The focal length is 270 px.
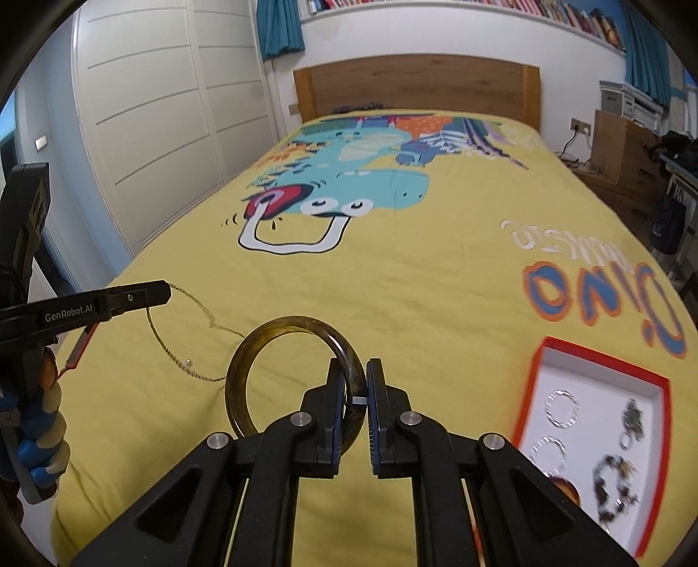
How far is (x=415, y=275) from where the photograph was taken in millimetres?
354

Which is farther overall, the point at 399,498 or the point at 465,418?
the point at 465,418

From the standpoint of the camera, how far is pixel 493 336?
10.50 inches

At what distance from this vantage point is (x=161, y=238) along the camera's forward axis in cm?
69.0

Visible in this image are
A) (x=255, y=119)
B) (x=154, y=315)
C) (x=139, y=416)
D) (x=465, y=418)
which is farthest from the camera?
(x=255, y=119)

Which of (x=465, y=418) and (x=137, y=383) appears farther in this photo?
(x=137, y=383)

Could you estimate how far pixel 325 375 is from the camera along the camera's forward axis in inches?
10.64

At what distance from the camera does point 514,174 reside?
65.2cm

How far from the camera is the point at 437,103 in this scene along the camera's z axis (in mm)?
1264

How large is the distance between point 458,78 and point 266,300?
1673 mm

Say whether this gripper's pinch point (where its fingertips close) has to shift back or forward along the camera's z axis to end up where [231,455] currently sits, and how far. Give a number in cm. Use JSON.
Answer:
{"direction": "back", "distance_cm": 7.2}

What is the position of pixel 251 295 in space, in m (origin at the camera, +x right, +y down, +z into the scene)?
(-0.153, -0.004, 0.380)

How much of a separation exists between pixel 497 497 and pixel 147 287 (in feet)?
0.729

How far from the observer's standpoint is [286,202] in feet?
1.988

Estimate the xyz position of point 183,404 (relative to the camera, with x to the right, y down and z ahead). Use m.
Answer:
(-0.210, 0.132, 0.263)

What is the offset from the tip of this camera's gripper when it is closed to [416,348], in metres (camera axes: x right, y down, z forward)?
(0.064, 0.018, 0.147)

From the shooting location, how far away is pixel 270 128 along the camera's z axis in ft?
5.404

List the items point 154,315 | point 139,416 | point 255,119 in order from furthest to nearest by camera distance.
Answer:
point 255,119 → point 154,315 → point 139,416

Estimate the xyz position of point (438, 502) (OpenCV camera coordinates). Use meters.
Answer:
(0.018, 0.044, 0.043)

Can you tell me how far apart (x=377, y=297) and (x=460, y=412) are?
0.173 meters

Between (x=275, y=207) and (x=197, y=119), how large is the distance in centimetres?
105.2

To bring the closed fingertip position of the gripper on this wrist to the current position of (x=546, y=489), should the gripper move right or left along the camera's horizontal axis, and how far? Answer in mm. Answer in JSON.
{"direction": "right", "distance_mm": 47}

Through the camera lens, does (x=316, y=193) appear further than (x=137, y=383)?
Yes

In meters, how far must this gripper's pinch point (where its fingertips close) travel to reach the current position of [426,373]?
0.149

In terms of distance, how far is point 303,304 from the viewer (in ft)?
1.143

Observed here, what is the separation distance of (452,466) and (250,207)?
2.367 ft

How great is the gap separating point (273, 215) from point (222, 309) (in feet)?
0.941
